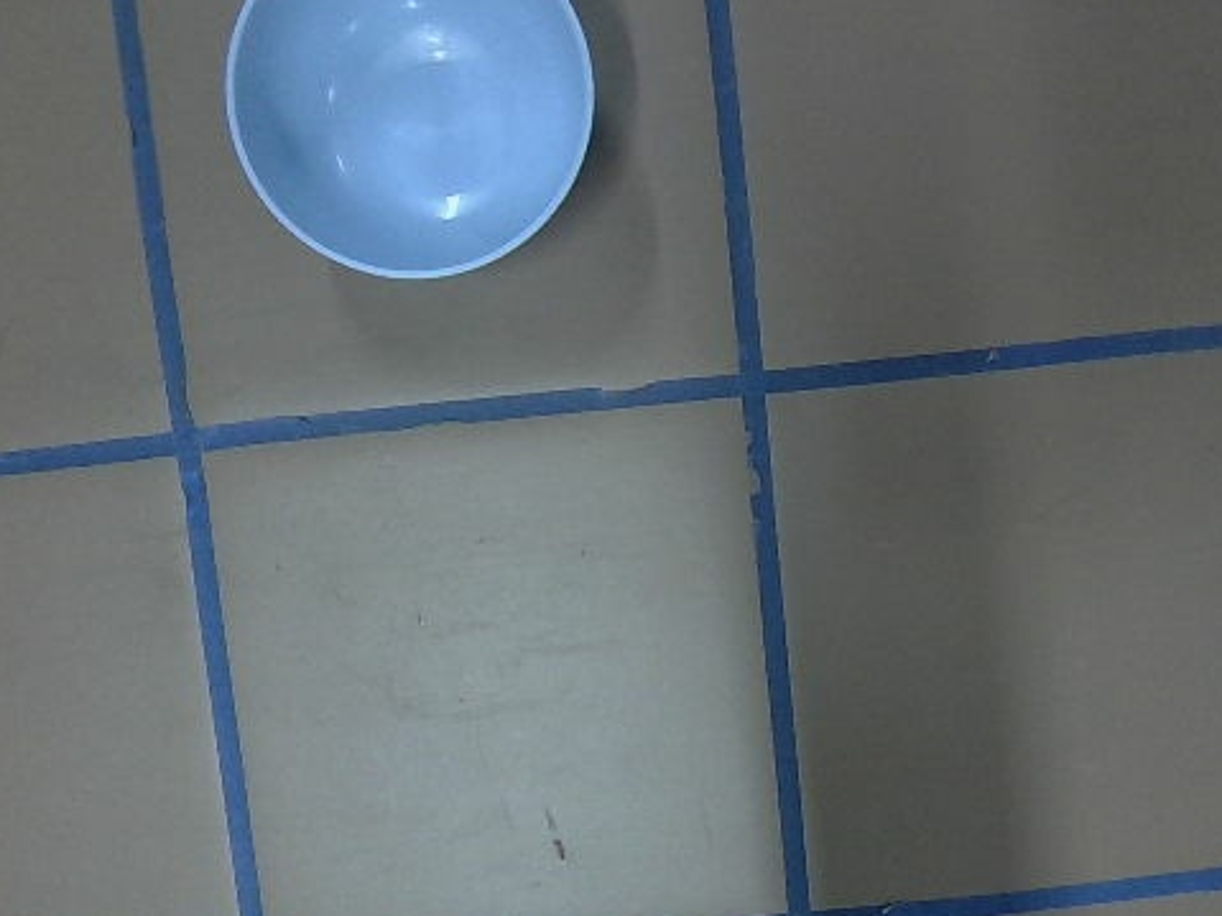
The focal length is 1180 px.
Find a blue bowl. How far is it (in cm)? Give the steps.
Pixel: (412, 90)
Edges: (228, 104), (593, 104)
Apparent size = 593 - 228 = 365 px
Real size: about 13.5 cm
Distance from the camera = focal length * real size / apparent size = 1180 * 13.5 / 365 = 43.6 cm
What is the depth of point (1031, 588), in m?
0.514
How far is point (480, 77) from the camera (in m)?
0.478
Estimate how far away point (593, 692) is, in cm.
51.7
